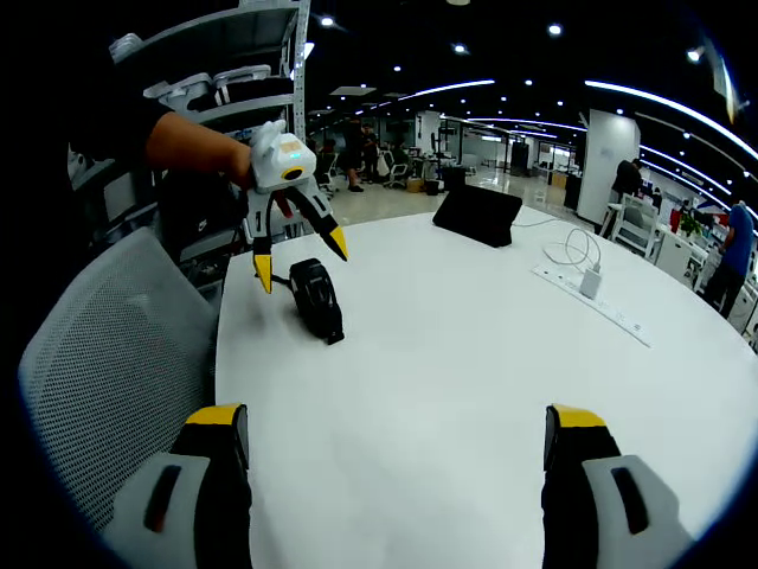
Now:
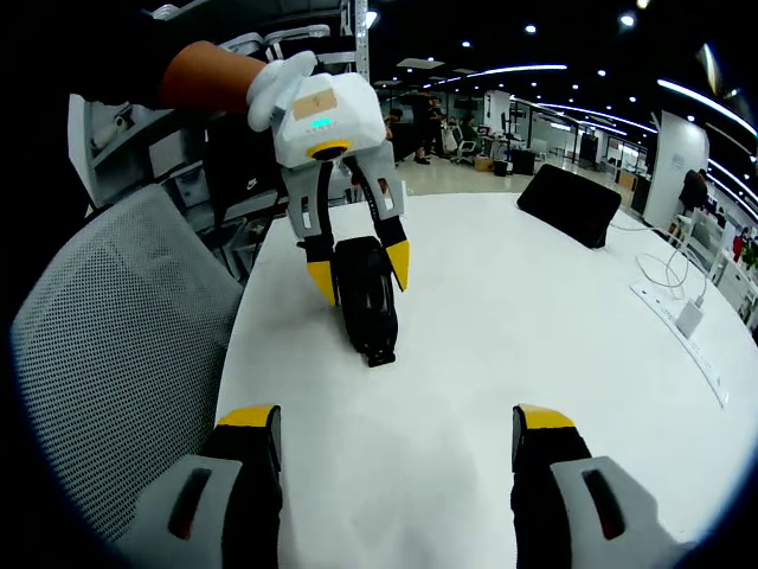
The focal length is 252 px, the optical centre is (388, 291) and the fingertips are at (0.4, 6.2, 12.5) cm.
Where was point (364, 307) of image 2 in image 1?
[317, 302]
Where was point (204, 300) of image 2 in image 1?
[188, 325]
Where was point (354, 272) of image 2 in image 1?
[303, 283]
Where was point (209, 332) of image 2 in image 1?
[194, 354]
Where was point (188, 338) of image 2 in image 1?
[178, 360]
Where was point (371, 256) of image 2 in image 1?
[315, 268]
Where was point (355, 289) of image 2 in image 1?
[308, 289]
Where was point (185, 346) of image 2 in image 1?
[176, 369]
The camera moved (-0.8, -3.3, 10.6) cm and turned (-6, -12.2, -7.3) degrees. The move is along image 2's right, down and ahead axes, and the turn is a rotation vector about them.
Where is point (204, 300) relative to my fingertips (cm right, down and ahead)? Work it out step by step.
Same point in image 1: (188, 325)
Lens distortion: too large to triangulate
Estimated depth ≈ 24.4 cm
Right of the camera ≈ -22.2 cm
Down from the camera ≈ 1.1 cm
Offset = (right, down, depth) − fingertips = (-22.2, 1.1, 24.4) − (0.4, 6.2, 12.5) = (-22.6, -5.1, 11.9) cm
Is that point where the fingertips would close? no
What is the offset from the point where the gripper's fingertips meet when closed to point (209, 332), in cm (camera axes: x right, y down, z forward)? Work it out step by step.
Same point in image 1: (194, 354)
Lens distortion: too large to triangulate
Estimated depth ≈ 23.2 cm
Right of the camera ≈ -20.6 cm
Down from the camera ≈ 4.7 cm
Offset = (right, down, depth) − fingertips = (-20.6, 4.7, 23.2) − (0.4, 6.2, 12.5) = (-21.0, -1.5, 10.7) cm
Is that point where the fingertips would close? no
